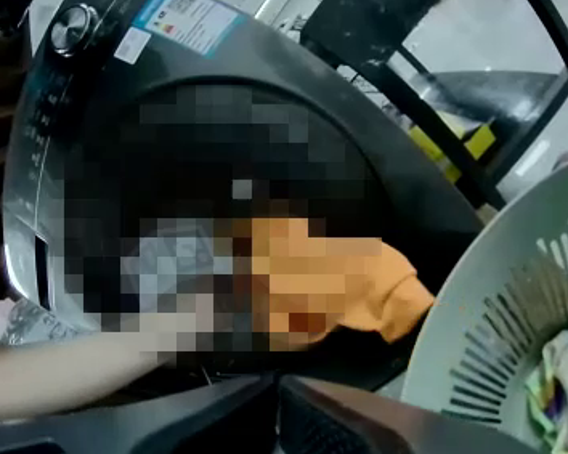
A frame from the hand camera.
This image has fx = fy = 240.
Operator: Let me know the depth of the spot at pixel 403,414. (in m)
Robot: That's 0.060 metres.
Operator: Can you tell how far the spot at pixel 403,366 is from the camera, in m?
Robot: 0.440 metres or so.
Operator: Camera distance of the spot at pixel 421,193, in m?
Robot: I'd estimate 0.310 metres.
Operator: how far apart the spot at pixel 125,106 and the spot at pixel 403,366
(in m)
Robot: It's about 0.655 metres.
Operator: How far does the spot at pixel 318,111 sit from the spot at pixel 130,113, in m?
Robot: roughly 0.215 metres
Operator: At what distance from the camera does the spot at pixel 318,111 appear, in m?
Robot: Its depth is about 0.265 metres.
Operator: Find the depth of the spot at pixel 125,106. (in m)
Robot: 0.239 metres or so.
